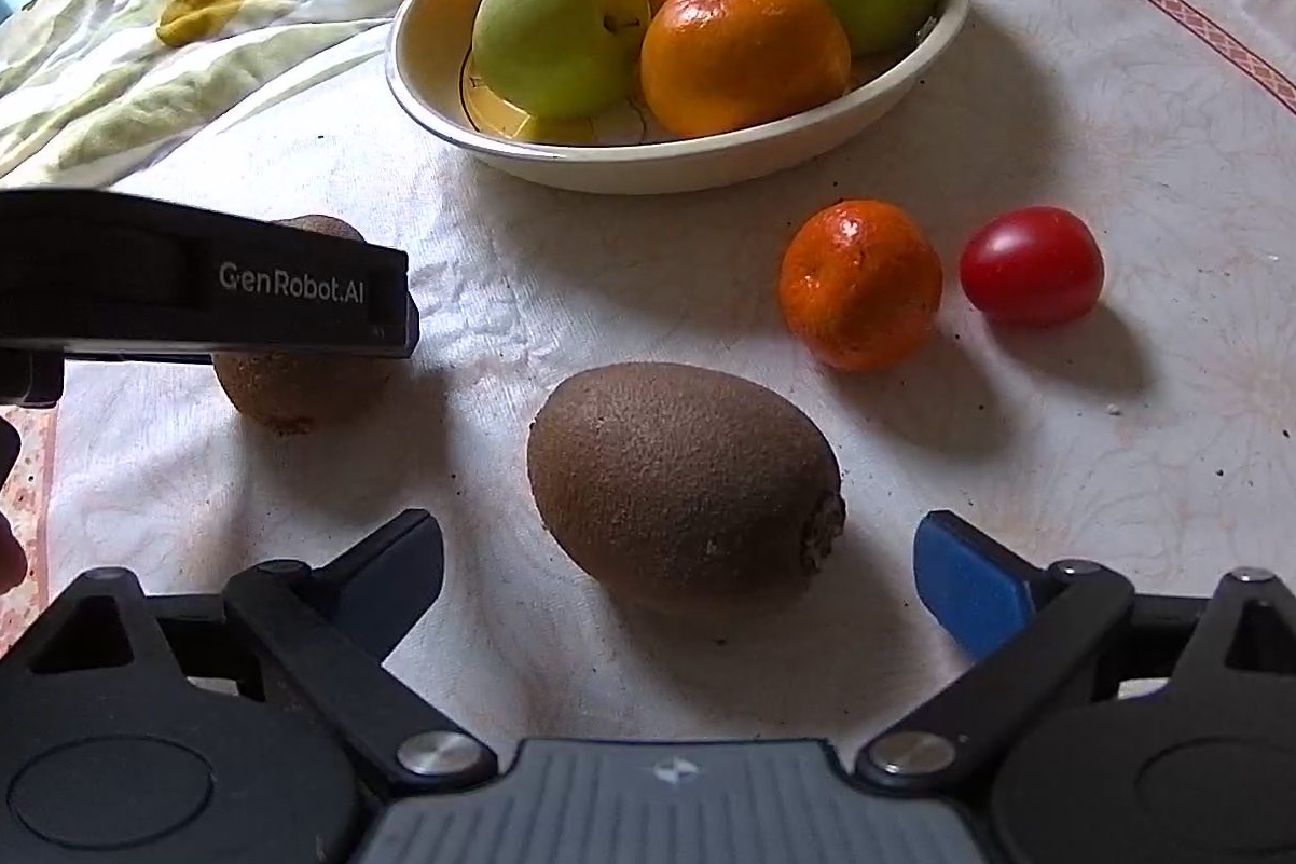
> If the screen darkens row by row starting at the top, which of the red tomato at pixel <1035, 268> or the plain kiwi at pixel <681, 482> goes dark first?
the red tomato
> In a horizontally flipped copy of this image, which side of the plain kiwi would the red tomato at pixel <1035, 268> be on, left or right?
left
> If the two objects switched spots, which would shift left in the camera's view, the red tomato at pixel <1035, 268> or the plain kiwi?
the red tomato
